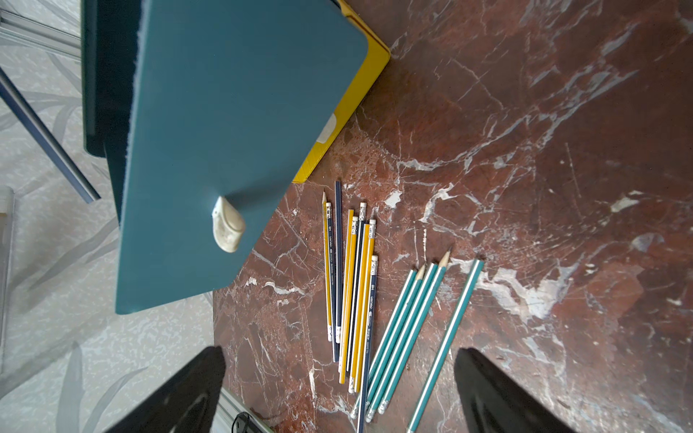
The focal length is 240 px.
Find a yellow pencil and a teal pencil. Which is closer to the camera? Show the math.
Yellow pencil: pixel (352, 218), depth ~ 29.0 cm
Teal pencil: pixel (429, 298), depth ~ 22.3 cm
Compare the depths: 22.3 < 29.0
Answer: teal pencil
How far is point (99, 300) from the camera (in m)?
0.527
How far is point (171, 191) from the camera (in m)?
0.099
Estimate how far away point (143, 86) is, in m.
0.069
